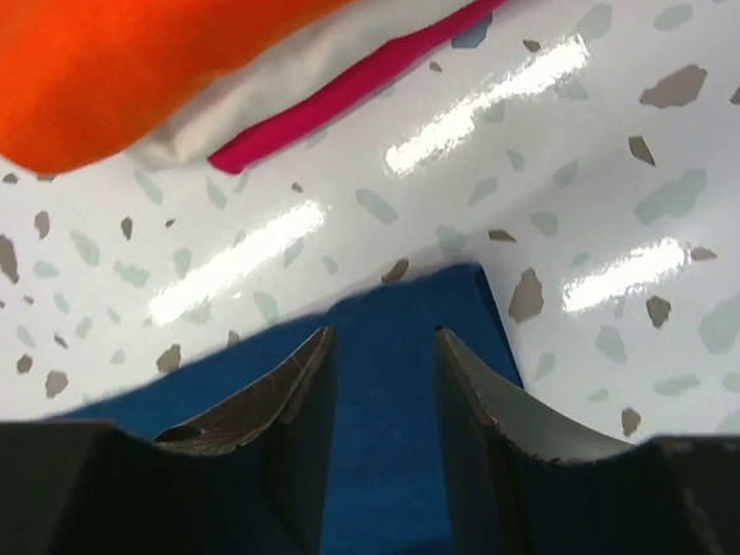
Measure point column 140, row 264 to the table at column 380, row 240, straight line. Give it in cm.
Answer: About 11.8 centimetres
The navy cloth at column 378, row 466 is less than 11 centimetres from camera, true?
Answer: No
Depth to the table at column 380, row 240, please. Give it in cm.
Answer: About 20.8 centimetres
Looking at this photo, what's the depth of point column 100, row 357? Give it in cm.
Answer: About 26.3 centimetres
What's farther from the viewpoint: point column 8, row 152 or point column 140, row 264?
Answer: Point column 140, row 264
